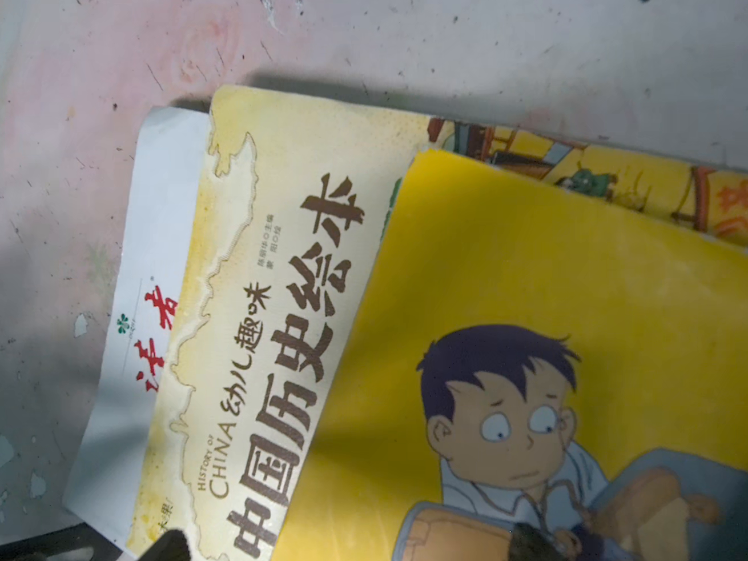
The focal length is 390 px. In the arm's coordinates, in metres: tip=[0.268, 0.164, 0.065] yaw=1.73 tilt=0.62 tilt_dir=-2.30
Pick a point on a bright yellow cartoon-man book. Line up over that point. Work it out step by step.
Bright yellow cartoon-man book: pixel (616, 323)
Spot straight below the gripper: (367, 507)
Offset right in the picture ≈ 0.062 m
Offset up in the picture ≈ 0.051 m
Picture right, in the arm's axes = (cos(yaw), sin(yaw)) = (cos(1.73), sin(1.73)) = (-0.159, 0.987)
Picture up, in the arm's axes = (-sin(yaw), cos(yaw)) = (-0.987, -0.159)
Move = offset right × picture right + offset up × picture up = 0.062 × (-0.159, 0.987) + 0.051 × (-0.987, -0.159) = (-0.060, 0.053) m
New position = tip + move = (0.268, 0.164) + (-0.060, 0.053) = (0.208, 0.217) m
Distance to move = √((-0.060)² + 0.053²) = 0.080 m
Already lined up (within 0.02 m)? 0.080 ≥ 0.02, so no
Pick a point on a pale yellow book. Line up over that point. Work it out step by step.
Pale yellow book: pixel (259, 335)
Spot straight below the gripper: (367, 507)
Offset right in the picture ≈ -0.041 m
Offset up in the picture ≈ 0.047 m
Picture right, in the arm's axes = (cos(yaw), sin(yaw)) = (cos(1.73), sin(1.73)) = (-0.159, 0.987)
Picture up, in the arm's axes = (-sin(yaw), cos(yaw)) = (-0.987, -0.159)
Move = offset right × picture right + offset up × picture up = -0.041 × (-0.159, 0.987) + 0.047 × (-0.987, -0.159) = (-0.040, -0.048) m
New position = tip + move = (0.268, 0.164) + (-0.040, -0.048) = (0.228, 0.116) m
Distance to move = √((-0.040)² + (-0.048)²) = 0.062 m
Already lined up (within 0.02 m)? 0.062 ≥ 0.02, so no
